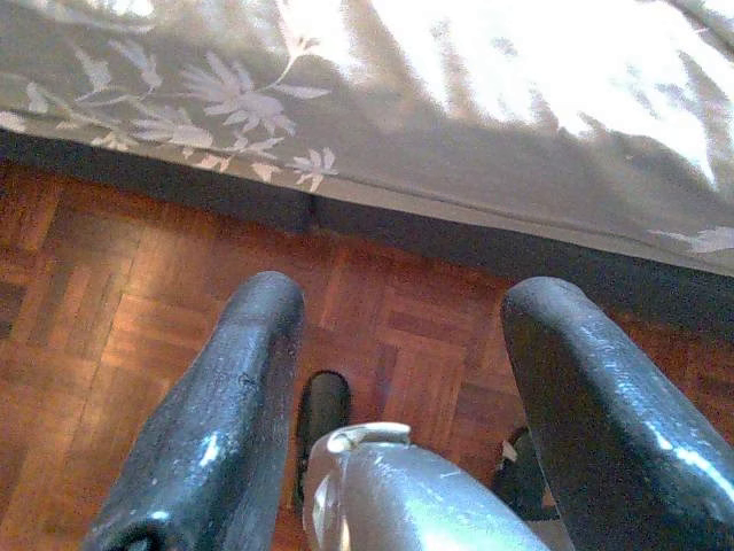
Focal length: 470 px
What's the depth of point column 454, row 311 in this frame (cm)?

69.2 centimeters

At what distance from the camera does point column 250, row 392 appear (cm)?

6.2 centimeters

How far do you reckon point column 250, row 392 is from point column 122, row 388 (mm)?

681 millimeters

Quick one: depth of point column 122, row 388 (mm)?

638 millimeters

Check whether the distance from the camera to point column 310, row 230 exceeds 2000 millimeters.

no

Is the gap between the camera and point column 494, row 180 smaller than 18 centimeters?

no

